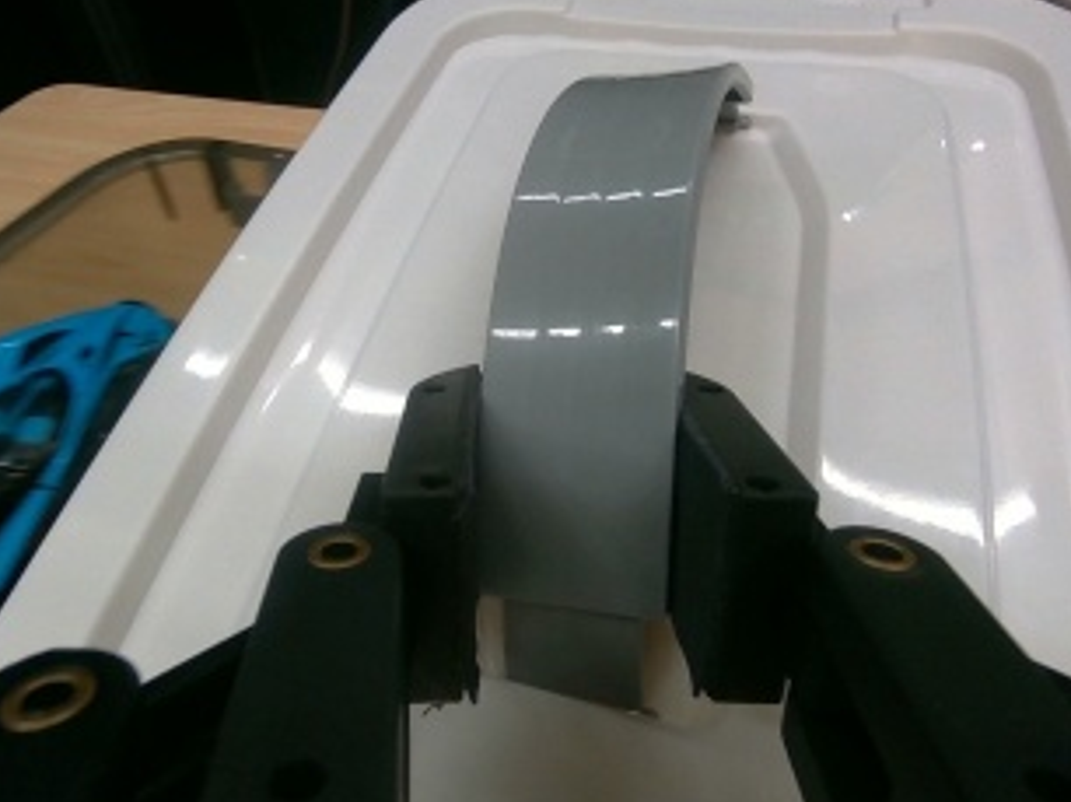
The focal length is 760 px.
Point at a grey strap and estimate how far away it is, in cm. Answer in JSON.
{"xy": [586, 351], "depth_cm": 9.2}
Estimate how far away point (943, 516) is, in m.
0.104
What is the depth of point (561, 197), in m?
0.102
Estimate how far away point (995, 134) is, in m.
0.166
